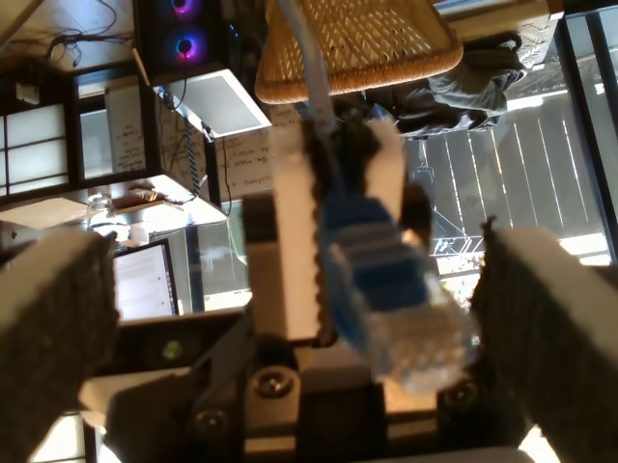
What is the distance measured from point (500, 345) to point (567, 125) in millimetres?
3271

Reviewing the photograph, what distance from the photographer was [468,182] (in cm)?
316.5

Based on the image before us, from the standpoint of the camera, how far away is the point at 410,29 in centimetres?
138.2

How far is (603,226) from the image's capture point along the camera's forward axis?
9.317 ft

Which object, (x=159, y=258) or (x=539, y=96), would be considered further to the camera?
(x=539, y=96)

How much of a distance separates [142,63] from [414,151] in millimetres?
1895

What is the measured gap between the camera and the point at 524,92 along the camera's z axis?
3.133 metres

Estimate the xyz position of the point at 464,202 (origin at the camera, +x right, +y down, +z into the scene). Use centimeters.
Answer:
(84.7, -17.9, 315.4)

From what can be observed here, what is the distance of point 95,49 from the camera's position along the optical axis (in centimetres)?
244.7

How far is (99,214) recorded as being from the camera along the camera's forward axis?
189.7 centimetres

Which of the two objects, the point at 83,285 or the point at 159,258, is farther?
the point at 159,258

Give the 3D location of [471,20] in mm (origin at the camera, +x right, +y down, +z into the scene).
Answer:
(522, -680, 1876)

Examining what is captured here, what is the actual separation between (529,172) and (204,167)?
1.742 metres

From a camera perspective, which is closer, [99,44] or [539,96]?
[99,44]

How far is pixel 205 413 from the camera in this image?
0.126 metres

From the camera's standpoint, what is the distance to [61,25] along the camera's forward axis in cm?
225.7

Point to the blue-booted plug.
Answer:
(396, 300)

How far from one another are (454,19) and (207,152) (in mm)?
1041
